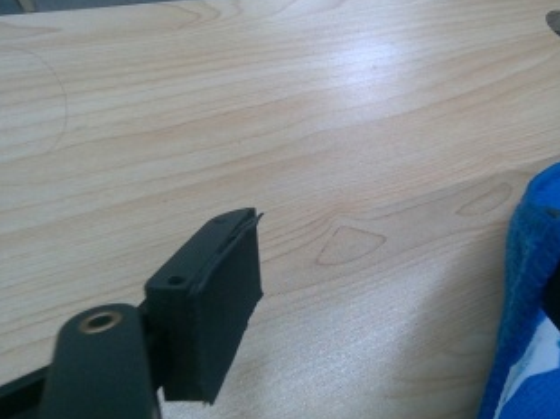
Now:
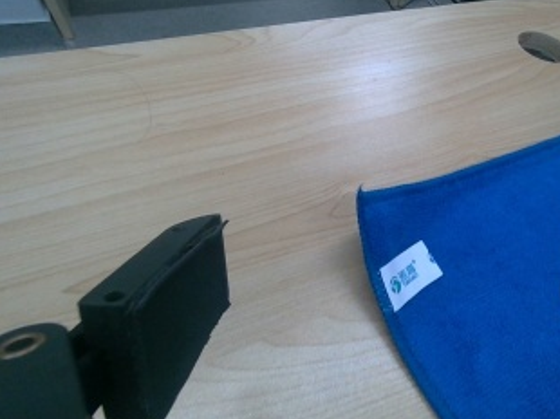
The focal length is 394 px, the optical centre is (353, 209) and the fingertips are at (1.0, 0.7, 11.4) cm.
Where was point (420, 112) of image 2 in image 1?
[433, 112]
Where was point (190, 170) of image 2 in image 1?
[118, 196]
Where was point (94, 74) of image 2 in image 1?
out of view
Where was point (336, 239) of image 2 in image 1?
[327, 299]
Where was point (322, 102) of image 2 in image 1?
[307, 96]
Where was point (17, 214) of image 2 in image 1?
out of view
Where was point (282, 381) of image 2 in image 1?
out of view
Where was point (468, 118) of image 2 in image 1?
[494, 119]
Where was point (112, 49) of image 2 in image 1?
[21, 20]
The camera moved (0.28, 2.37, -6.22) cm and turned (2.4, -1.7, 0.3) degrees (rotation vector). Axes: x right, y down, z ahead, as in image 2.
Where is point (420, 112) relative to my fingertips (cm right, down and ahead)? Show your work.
In image 1: (433, 112)
Lens distortion: small
With the camera's turn undone = (433, 112) rotated by (-2.4, 1.7, -0.3) degrees = (444, 128)
Disparity in x = 444 − 420 = 24 px
Pixels from centre = 444 − 353 = 91 px
Depth = (focal length × move right − pixels from centre × move ahead) ÷ disparity = (394 × 0.28 − 91 × (-6.22)) ÷ 24 = (110.32 − (-566.02)) ÷ 24 = 676.34 ÷ 24 = 28.2 cm
Right of the camera = (x − centre x) × depth ÷ focal length = (420 − 353) × 28.2 ÷ 394 = 4.8 cm
Down from the camera = (y − centre y) × depth ÷ focal length = (112 − 209) × 28.2 ÷ 394 = -6.9 cm
From the fingertips = (right, down, depth) − fingertips = (4.8, -6.9, 28.2) − (1.0, 0.7, 11.4) = (3.8, -7.6, 16.8) cm
Between the fingers? no
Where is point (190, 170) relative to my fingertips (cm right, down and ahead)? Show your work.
In image 1: (118, 196)
Lens distortion: small
With the camera's turn undone = (118, 196) rotated by (-2.4, 1.7, -0.3) degrees = (134, 214)
Disparity in x = 134 − 190 = -56 px
Pixels from centre = 134 − 353 = -219 px
Depth = (focal length × move right − pixels from centre × move ahead) ÷ disparity = (394 × 0.28 − (-219) × (-6.22)) ÷ (-56) = (110.32 − 1362.18) ÷ (-56) = -1251.86 ÷ (-56) = 22.4 cm
Right of the camera = (x − centre x) × depth ÷ focal length = (190 − 353) × 22.4 ÷ 394 = -9.3 cm
Down from the camera = (y − centre y) × depth ÷ focal length = (170 − 209) × 22.4 ÷ 394 = -2.2 cm
From the fingertips = (right, down, depth) − fingertips = (-9.3, -2.2, 22.4) − (1.0, 0.7, 11.4) = (-10.3, -2.9, 11.0) cm
Between the fingers? no
